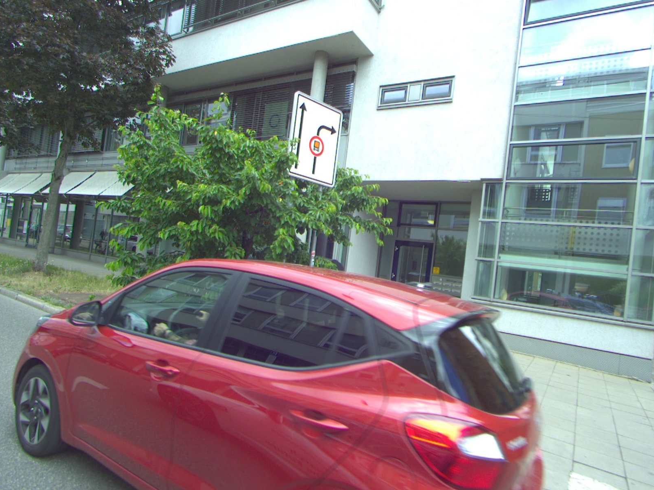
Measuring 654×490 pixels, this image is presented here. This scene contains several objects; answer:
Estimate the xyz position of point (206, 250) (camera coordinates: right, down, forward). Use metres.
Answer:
(-1.77, 0.08, 5.92)

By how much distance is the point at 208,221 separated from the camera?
218 inches

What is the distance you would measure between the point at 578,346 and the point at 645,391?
152cm

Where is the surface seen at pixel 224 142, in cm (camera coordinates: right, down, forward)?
(-144, -137, 570)

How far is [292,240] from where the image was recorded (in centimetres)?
544

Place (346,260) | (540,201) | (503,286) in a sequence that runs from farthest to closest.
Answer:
(540,201) > (346,260) > (503,286)

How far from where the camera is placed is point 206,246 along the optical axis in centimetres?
568

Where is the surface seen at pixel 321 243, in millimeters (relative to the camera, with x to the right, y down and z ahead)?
(-159, -43, 12510)

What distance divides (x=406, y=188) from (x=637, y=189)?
530 cm

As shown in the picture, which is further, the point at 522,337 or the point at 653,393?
the point at 522,337

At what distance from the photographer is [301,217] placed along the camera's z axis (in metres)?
5.67

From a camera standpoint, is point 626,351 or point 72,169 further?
point 72,169

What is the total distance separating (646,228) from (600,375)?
2.86 metres

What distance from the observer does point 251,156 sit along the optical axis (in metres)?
5.85

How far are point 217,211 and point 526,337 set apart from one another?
7.05 m

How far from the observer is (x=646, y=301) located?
8.30 meters

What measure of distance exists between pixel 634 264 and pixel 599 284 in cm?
195

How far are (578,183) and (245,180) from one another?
705cm

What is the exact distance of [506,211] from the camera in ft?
32.8

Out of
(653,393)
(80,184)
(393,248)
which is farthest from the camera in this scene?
(80,184)

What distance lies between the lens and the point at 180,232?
18.6ft

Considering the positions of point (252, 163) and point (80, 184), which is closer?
point (252, 163)

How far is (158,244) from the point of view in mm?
6360
